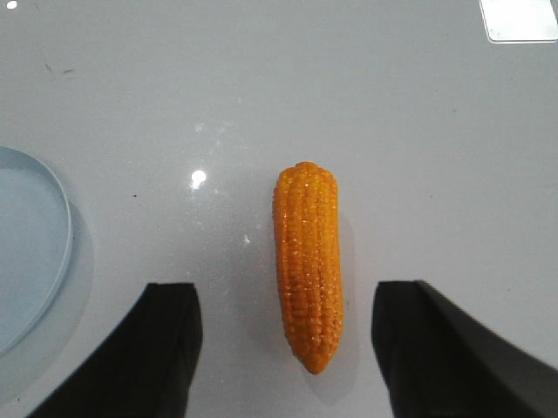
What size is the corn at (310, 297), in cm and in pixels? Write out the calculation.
True size: about 13.8 cm
Opposite edges: (303, 162), (314, 373)
Apparent size = sqrt((314 - 303)^2 + (373 - 162)^2) = 211 px
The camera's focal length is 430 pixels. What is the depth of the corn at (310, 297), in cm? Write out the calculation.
Depth = focal length * true size / apparent size = 430 * 13.8 / 211 = 28.1 cm
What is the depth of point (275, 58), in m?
0.403
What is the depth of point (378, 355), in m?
0.106
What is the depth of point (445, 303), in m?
0.095
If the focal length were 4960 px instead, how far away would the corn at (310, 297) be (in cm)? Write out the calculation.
Depth = focal length * true size / apparent size = 4960 * 13.8 / 211 = 324.4 cm
